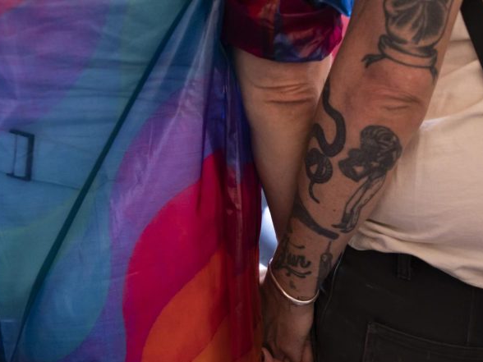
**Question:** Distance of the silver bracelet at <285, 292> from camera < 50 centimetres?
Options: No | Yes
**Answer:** No

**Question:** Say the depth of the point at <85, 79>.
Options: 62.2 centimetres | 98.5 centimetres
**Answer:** 98.5 centimetres

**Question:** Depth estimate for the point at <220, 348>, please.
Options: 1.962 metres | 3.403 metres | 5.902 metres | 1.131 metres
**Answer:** 1.131 metres

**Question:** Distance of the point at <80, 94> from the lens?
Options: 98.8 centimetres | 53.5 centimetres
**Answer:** 98.8 centimetres

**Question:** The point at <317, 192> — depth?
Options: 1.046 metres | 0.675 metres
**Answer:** 1.046 metres

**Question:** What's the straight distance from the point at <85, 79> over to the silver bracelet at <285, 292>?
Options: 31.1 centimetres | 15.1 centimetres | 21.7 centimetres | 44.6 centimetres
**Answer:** 31.1 centimetres

